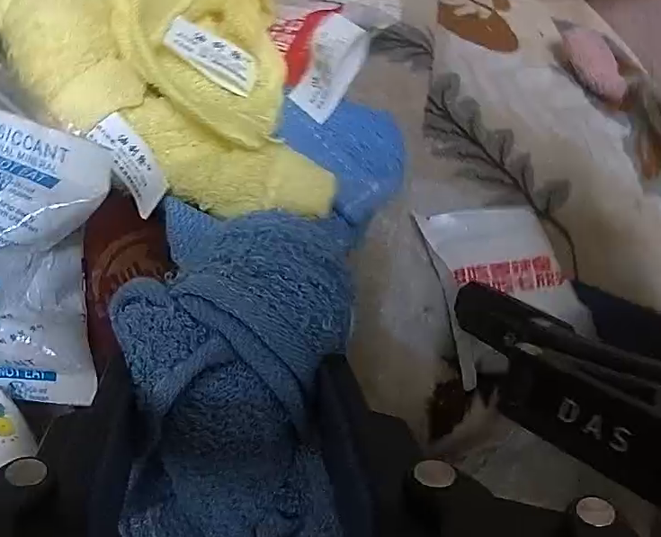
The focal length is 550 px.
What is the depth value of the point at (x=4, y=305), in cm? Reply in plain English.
The estimated depth of the point at (x=4, y=305) from the camera is 12.4 cm.
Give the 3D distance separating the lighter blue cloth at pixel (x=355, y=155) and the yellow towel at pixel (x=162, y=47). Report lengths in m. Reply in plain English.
From the lighter blue cloth at pixel (x=355, y=155) to the yellow towel at pixel (x=162, y=47) it is 0.072 m.
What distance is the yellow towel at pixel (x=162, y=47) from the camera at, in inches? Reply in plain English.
The yellow towel at pixel (x=162, y=47) lies at roughly 6.3 in from the camera.
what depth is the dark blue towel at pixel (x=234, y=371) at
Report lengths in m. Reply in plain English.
The z-distance from the camera to the dark blue towel at pixel (x=234, y=371) is 0.116 m.
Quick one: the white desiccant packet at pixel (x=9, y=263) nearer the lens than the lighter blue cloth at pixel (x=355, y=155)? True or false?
True
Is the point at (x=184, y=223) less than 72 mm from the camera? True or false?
False
